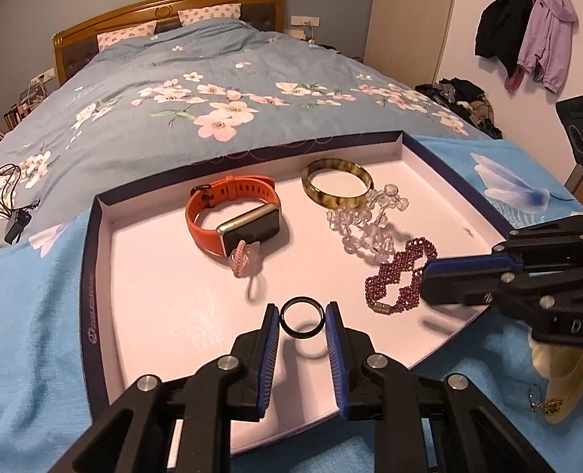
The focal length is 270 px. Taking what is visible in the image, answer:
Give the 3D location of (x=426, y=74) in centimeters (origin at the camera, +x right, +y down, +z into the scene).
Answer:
(99.9, -123.1, 156.9)

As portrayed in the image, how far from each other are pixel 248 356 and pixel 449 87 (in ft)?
5.875

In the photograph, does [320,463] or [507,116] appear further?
[507,116]

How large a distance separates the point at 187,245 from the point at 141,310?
0.055 meters

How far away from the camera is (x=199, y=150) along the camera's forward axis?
14.55 inches

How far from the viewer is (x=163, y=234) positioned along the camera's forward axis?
18.0 centimetres

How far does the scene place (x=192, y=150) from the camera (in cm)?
36.7

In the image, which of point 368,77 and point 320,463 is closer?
point 320,463

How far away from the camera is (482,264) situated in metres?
0.113

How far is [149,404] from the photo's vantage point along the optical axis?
0.181 ft

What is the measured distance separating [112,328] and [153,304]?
0.032 metres

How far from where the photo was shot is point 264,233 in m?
0.173

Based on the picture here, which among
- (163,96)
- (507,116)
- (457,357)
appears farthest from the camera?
(507,116)

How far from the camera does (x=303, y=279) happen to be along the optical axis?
163 millimetres

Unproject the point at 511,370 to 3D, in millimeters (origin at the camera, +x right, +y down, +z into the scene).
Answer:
(147, 90, 118)

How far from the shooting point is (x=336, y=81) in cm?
77.2

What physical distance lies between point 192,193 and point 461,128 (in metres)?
0.735

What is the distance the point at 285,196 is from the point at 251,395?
16.6 centimetres

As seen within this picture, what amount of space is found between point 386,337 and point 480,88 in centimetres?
180.1

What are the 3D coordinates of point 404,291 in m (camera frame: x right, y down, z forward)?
(0.071, 0.035, 0.158)

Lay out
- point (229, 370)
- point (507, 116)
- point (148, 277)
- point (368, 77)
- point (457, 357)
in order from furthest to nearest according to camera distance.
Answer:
point (507, 116)
point (368, 77)
point (148, 277)
point (457, 357)
point (229, 370)

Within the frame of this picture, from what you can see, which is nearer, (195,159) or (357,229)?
(357,229)

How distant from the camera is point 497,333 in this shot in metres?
0.138
